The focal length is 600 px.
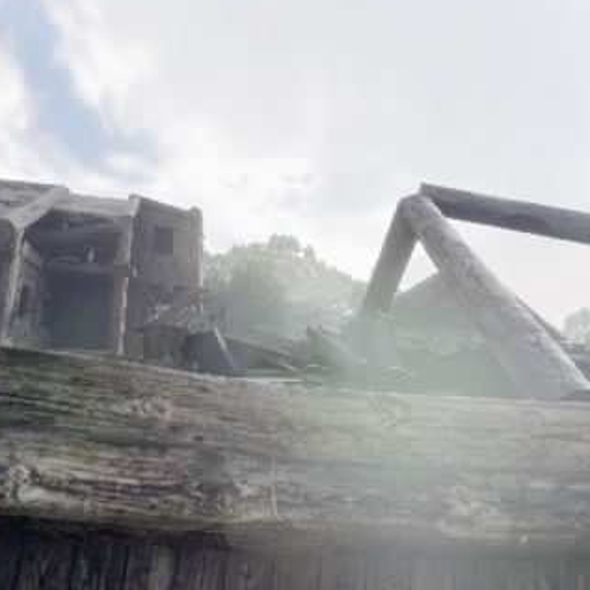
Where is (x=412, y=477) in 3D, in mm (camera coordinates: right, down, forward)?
(621, 961, 3063)

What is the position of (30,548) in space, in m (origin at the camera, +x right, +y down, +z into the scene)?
(-1.22, 1.19, 2.85)

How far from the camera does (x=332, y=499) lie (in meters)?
2.94

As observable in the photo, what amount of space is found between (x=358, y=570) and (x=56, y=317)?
1970 centimetres

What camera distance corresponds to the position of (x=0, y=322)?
16060 millimetres

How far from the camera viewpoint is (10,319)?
16685 millimetres

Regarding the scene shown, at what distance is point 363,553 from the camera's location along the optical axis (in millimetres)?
3000

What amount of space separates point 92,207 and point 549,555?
63.1ft

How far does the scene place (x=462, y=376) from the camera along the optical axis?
11.3 m

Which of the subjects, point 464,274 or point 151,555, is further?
point 464,274

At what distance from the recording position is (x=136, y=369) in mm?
3094

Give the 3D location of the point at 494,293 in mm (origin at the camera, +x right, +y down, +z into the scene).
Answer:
(1803, -7, 5243)

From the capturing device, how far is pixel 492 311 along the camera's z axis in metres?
5.02

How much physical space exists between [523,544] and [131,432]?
6.91ft

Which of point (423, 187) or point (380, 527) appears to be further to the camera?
point (423, 187)

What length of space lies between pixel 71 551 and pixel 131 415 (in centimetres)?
67

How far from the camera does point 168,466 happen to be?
2935 millimetres

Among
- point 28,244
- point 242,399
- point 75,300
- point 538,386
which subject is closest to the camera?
point 242,399

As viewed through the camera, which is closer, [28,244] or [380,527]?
[380,527]

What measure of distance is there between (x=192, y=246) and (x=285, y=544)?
64.5ft

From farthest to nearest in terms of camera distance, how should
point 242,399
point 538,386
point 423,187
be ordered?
point 423,187 → point 538,386 → point 242,399

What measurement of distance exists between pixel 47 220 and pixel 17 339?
25.8ft

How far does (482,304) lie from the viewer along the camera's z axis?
5210mm
